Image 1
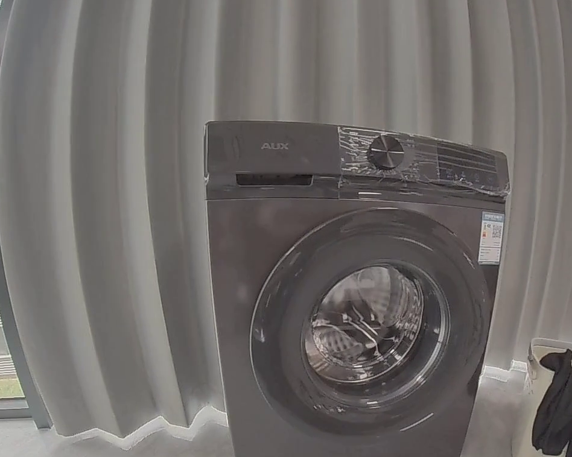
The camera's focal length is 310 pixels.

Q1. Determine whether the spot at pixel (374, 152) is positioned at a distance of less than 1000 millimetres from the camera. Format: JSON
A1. {"value": true}

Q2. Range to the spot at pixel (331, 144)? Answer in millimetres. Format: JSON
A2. {"value_mm": 525}

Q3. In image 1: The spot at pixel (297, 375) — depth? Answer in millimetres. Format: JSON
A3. {"value_mm": 507}

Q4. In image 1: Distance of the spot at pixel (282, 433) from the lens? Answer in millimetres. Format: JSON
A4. {"value_mm": 534}

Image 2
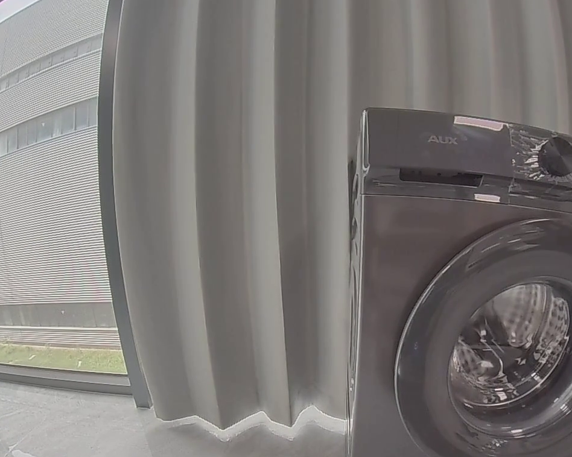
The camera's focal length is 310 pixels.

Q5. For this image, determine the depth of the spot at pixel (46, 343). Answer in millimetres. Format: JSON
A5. {"value_mm": 1325}

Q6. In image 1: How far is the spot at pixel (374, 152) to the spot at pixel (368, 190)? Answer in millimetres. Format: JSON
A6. {"value_mm": 65}

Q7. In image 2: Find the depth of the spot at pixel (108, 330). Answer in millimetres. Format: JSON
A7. {"value_mm": 1239}

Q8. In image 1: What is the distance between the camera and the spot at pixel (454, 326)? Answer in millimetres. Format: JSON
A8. {"value_mm": 546}

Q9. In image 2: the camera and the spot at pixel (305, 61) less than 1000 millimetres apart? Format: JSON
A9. {"value": true}

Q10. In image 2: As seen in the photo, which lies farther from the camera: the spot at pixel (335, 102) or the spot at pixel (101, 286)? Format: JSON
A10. {"value": "spot at pixel (101, 286)"}

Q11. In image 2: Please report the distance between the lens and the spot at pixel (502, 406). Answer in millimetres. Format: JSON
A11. {"value_mm": 464}

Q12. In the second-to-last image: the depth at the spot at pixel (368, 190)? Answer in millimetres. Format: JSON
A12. {"value_mm": 534}

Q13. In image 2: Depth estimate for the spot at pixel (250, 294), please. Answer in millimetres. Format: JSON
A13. {"value_mm": 903}

